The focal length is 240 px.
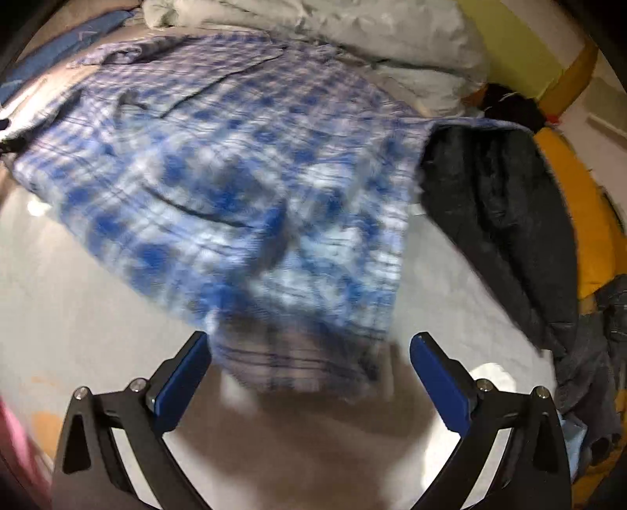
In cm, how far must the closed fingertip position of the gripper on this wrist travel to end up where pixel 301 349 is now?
1.4

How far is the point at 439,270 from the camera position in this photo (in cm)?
18.4

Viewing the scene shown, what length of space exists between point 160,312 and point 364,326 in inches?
4.52

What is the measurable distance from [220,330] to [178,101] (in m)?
0.245

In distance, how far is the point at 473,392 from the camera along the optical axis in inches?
2.31

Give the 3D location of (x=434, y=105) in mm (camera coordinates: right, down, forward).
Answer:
(283, -366, 409)

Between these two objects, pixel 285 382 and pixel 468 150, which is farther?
pixel 468 150

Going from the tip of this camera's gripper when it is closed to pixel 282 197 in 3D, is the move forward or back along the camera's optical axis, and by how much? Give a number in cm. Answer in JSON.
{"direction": "forward", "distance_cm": 2.1}

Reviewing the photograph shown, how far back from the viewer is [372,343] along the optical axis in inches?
5.22

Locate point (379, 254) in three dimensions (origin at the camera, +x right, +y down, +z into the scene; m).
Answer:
(0.047, -0.007, 0.162)

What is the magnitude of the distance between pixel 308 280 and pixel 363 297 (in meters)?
0.036

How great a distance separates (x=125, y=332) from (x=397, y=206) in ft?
0.697

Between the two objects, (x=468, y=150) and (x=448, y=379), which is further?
(x=468, y=150)

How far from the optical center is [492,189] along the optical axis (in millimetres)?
155

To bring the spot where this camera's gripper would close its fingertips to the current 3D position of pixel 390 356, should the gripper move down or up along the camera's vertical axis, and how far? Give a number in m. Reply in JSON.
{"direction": "down", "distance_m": 0.022}

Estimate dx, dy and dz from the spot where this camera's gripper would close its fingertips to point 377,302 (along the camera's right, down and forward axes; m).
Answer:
(0.039, -0.013, 0.014)

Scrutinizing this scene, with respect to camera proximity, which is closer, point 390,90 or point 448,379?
point 448,379

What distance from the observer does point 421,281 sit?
0.173 metres

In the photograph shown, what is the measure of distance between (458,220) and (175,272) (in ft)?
0.713

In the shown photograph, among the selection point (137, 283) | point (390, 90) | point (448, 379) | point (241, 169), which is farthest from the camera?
point (390, 90)

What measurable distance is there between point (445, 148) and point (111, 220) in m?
0.279

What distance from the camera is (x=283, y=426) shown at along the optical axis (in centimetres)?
10.7

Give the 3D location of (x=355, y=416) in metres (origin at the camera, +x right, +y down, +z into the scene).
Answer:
(0.025, 0.089, 0.118)

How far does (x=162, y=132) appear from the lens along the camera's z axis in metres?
0.163

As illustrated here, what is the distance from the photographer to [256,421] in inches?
4.11

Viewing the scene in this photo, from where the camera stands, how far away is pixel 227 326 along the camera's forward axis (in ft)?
0.379

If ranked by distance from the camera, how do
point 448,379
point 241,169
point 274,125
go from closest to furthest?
point 448,379
point 241,169
point 274,125
